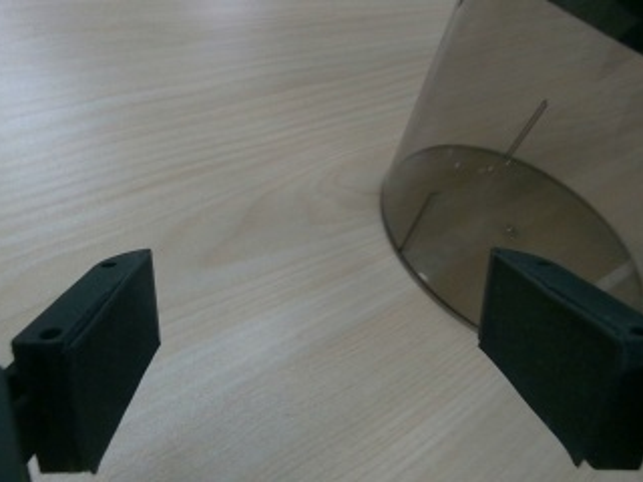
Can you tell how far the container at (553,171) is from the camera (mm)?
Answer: about 147 millimeters
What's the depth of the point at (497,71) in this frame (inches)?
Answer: about 5.8 inches
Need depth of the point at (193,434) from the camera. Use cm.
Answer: about 13.9 centimeters
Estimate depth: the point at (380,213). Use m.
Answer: about 0.227 meters
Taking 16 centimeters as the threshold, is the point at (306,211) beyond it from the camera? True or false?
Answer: true
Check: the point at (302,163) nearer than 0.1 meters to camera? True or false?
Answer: false
